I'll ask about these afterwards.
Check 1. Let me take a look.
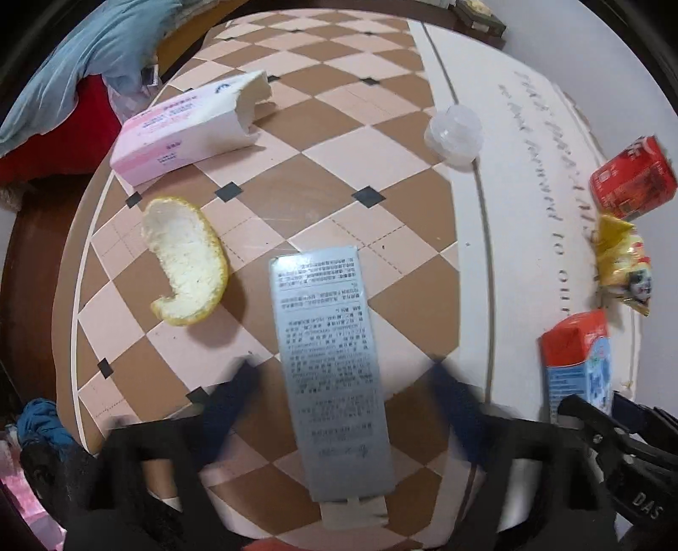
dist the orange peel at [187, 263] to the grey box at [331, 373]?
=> 3.6 inches.
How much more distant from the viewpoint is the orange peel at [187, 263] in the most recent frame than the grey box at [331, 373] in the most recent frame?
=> 1.1 inches.
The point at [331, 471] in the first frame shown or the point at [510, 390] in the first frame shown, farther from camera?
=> The point at [510, 390] in the first frame shown.
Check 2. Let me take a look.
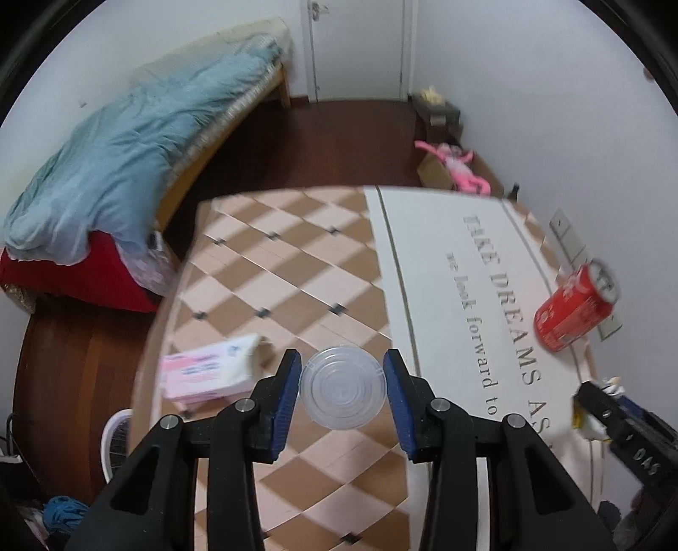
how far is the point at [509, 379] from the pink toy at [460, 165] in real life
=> 36.7 inches.
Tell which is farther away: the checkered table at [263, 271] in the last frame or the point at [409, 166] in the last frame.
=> The point at [409, 166] in the last frame.
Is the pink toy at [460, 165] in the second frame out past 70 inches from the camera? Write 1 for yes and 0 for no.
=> 0
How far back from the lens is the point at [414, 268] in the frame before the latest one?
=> 5.2 inches.
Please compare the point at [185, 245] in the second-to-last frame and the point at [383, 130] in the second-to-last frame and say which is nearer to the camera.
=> The point at [185, 245] in the second-to-last frame.
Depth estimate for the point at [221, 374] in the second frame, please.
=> 8.3 inches.
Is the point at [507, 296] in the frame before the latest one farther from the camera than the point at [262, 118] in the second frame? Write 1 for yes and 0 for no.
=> 0
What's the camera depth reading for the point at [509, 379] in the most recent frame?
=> 8.9 inches.
